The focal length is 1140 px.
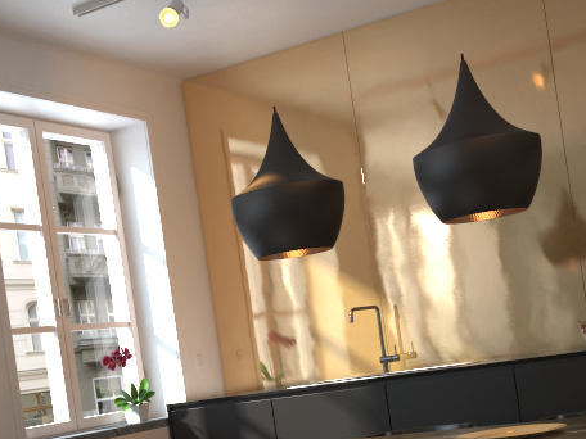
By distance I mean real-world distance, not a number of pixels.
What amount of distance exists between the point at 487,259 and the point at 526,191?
238 cm

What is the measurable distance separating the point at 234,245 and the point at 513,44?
1.89 meters

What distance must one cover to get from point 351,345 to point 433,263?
65 cm

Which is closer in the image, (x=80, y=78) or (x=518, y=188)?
(x=518, y=188)

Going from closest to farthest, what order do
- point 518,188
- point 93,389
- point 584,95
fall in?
point 518,188 → point 584,95 → point 93,389

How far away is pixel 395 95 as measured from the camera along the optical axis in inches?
252

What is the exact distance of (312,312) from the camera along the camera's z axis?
21.4 ft

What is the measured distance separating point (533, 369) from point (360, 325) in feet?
4.40

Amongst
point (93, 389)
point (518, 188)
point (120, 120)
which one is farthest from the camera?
point (93, 389)

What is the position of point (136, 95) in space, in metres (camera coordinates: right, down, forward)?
(-0.88, -0.69, 6.51)

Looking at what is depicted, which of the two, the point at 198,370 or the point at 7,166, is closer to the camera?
the point at 198,370

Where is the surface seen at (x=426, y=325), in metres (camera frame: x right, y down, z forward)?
(0.72, 0.58, 6.24)

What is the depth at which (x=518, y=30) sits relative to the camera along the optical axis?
20.1 feet

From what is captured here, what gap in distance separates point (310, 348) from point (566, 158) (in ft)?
5.60

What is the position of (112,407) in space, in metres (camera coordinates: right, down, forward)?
(-8.31, 8.64, 51.59)

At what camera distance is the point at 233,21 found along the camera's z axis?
600 cm

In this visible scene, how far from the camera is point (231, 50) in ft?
21.4

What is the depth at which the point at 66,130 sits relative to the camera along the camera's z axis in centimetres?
623

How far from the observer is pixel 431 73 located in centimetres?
631

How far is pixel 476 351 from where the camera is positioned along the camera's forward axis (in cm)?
611

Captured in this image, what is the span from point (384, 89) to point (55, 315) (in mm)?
2167

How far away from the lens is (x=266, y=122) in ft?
22.1

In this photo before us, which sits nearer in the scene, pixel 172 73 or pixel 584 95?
pixel 584 95
